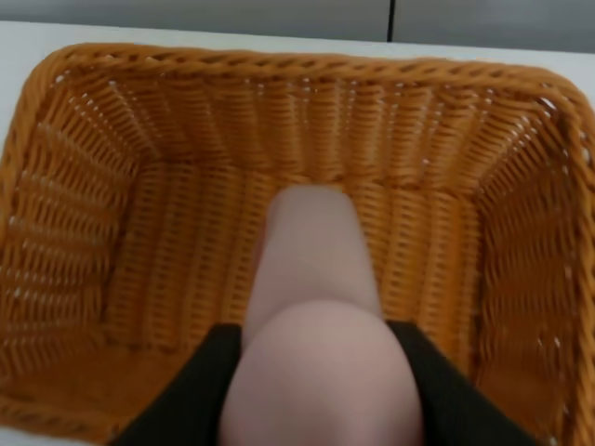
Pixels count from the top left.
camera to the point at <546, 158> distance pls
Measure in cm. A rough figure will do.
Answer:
28
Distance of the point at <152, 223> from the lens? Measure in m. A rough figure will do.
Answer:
0.35
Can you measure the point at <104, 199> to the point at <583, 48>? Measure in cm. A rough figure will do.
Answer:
34
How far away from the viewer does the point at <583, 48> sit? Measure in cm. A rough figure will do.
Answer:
40
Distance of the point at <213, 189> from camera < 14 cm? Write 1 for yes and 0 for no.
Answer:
0
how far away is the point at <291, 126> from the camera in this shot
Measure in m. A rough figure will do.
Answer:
0.31
